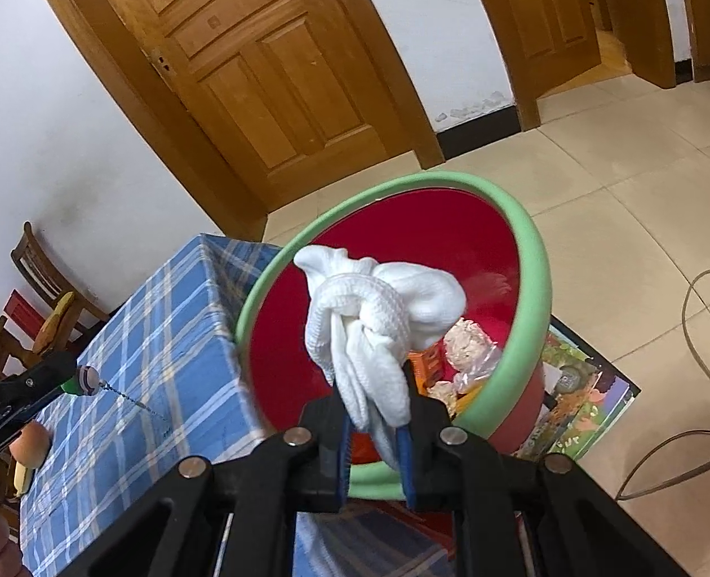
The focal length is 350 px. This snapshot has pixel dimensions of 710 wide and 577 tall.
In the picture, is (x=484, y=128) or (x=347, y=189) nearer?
(x=484, y=128)

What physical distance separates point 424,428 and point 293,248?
0.27 m

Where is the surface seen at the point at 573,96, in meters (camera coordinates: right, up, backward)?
(1.004, 0.894, -1.181)

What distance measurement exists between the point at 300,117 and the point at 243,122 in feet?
0.84

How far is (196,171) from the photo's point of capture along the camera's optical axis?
4.131ft

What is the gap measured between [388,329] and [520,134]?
4.569 ft

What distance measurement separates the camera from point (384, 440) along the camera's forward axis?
0.320 feet

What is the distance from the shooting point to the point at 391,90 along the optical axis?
3.498 ft

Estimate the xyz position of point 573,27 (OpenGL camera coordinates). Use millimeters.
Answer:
(1089, 1329, -1106)

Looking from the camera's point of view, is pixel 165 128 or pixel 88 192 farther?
pixel 88 192

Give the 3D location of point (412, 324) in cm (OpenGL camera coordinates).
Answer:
(1.8, -1.2, -10.8)

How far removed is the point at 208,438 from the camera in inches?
7.70

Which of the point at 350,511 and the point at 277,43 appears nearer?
the point at 350,511

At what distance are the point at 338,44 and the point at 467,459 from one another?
4.724ft

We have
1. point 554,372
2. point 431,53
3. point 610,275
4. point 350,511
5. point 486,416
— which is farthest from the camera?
point 431,53

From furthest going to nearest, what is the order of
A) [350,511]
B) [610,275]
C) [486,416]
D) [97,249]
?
1. [97,249]
2. [610,275]
3. [350,511]
4. [486,416]

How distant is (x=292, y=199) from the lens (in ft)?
5.36

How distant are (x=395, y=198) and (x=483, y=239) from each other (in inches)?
3.36

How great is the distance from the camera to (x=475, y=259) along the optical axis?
0.32 meters

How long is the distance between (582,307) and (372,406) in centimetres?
76.6

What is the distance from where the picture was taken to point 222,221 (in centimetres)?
142.0

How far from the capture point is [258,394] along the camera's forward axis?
247 millimetres

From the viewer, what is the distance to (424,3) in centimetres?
83.3
